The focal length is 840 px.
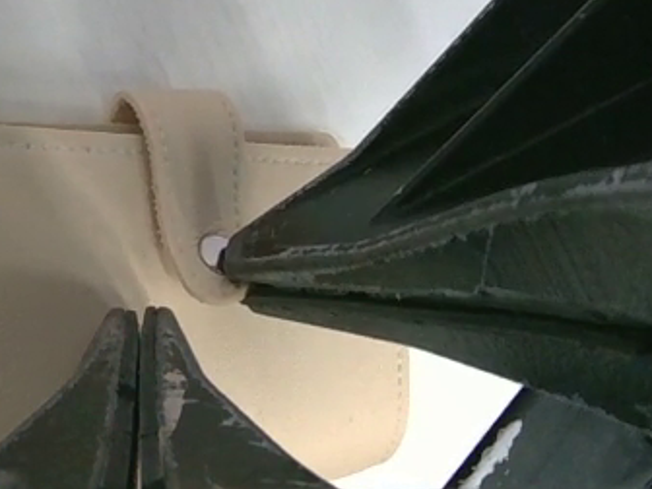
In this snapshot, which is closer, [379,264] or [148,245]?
[379,264]

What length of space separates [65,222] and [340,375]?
70 millimetres

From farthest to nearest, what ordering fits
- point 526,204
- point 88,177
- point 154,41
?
point 154,41
point 88,177
point 526,204

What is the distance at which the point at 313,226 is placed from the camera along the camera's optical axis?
0.14 meters

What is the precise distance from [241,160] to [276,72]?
0.03 metres

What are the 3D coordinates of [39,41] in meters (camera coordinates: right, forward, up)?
(-0.054, 0.151, 0.039)

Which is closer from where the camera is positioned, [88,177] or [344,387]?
[88,177]

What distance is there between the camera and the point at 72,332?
0.478 feet

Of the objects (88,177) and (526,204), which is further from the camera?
(88,177)

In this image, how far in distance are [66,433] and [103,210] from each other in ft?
0.23

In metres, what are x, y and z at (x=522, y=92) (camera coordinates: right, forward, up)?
(0.026, 0.122, 0.021)

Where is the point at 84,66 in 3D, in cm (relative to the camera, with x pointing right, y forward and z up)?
(-4.7, 15.8, 3.5)

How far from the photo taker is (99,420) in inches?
3.57

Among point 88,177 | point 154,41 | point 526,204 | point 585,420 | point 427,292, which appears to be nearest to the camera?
point 526,204

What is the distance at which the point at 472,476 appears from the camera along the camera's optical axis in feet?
0.79

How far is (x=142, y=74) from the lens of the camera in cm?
16.8

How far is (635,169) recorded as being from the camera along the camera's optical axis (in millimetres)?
83

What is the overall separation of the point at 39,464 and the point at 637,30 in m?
0.09

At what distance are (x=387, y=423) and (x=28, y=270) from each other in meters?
0.09

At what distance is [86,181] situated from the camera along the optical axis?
0.480 ft

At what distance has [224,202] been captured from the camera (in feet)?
0.54

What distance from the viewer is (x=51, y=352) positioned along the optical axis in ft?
0.47
